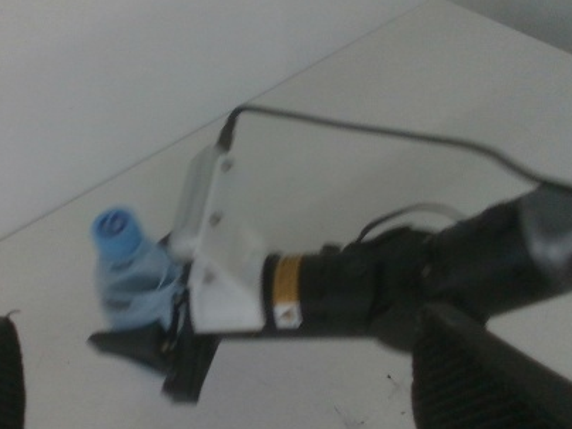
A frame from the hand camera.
The depth of the bottle is 41.6 centimetres.
Measured sideways from the fingers, the position of the bottle is 4.2 centimetres left.
